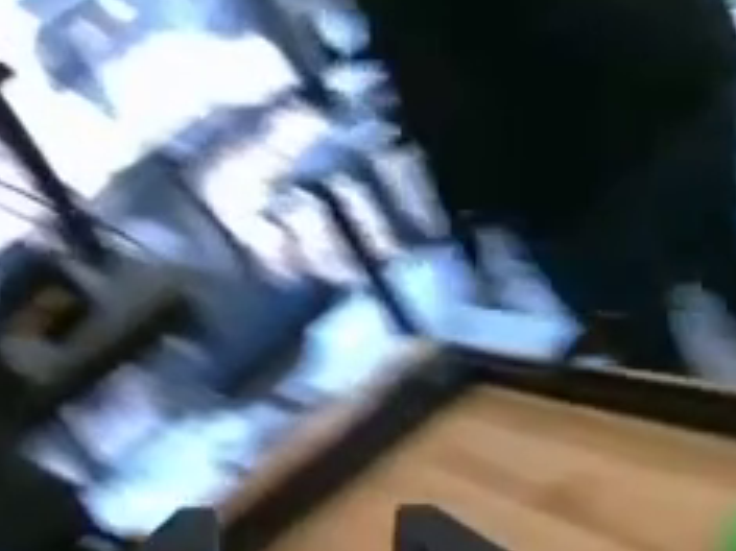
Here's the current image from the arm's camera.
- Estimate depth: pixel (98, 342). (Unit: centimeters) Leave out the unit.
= 115.1
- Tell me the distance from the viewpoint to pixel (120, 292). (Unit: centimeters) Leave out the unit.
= 121.5
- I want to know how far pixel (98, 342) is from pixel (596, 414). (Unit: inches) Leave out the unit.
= 25.2
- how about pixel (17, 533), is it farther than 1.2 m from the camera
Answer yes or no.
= no
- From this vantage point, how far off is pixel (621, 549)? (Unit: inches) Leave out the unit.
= 22.3
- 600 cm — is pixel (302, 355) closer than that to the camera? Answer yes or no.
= yes
